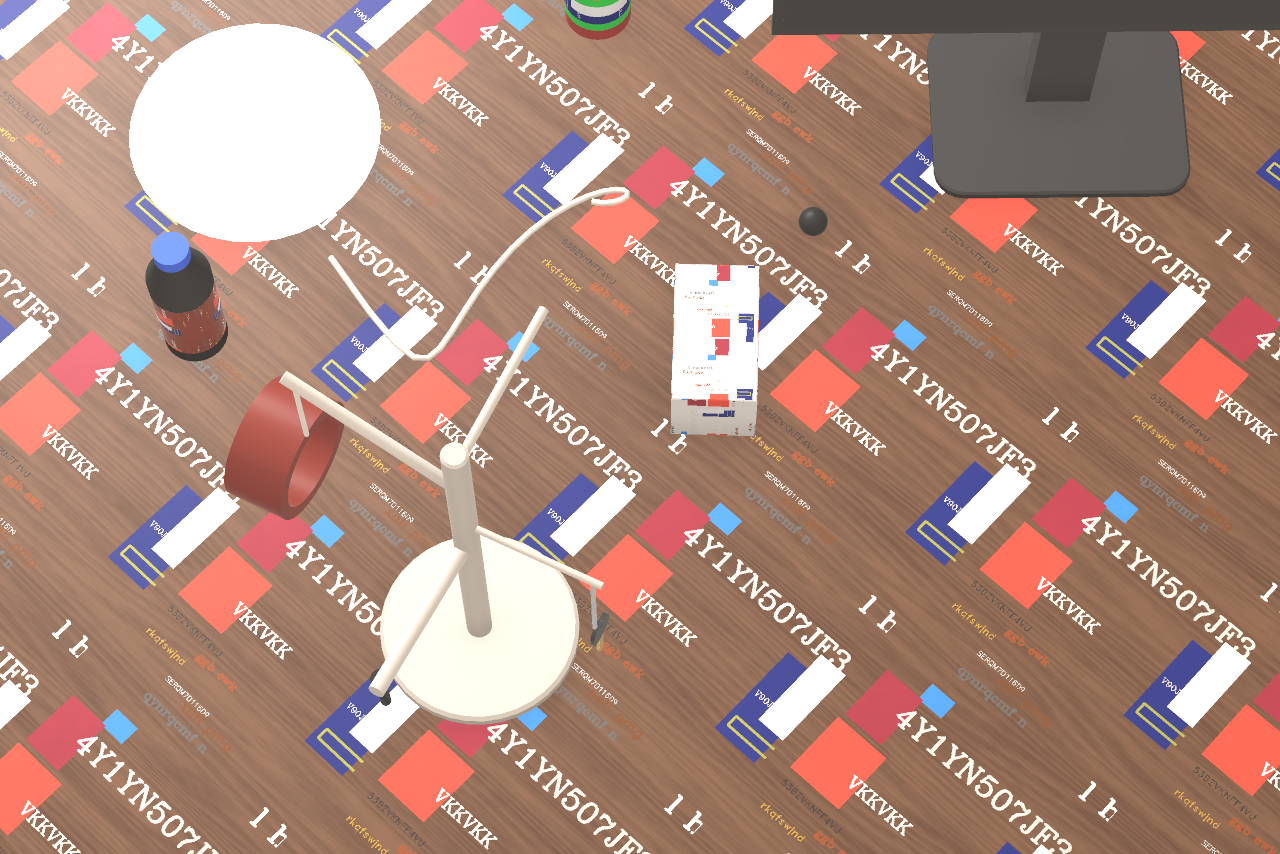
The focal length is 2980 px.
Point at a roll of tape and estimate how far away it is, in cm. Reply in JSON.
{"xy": [281, 452], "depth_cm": 217.7}
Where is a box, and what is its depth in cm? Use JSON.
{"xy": [715, 350], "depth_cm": 241.6}
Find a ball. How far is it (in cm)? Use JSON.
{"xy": [813, 221], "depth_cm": 251.7}
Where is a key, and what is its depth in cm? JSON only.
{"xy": [598, 632], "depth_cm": 225.2}
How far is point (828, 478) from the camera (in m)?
2.444
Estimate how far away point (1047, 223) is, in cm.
254.2
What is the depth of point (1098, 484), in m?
2.441
